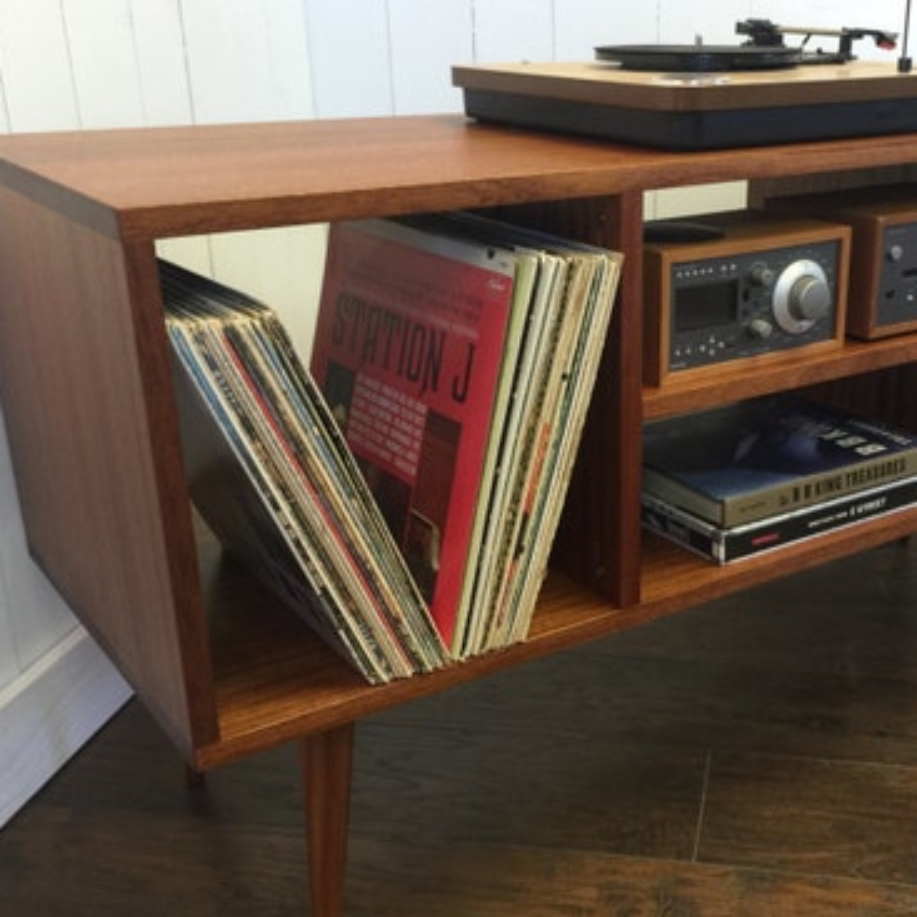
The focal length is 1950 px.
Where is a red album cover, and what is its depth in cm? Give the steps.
Position in the image: (421, 386)
Edges: (396, 226), (456, 650)
Size in the image = sqrt((456 - 396)^2 + (650 - 226)^2) = 428 px
True size ≈ 32.3 cm
Distance = focal length * true size / size in the image = 1950 * 32.3 / 428 = 147.2 cm
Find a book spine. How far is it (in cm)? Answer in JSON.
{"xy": [785, 523], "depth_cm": 165.6}
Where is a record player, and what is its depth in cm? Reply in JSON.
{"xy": [733, 91], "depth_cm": 147.1}
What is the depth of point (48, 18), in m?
1.659
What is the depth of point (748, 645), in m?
2.023
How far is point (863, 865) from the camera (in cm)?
164.7
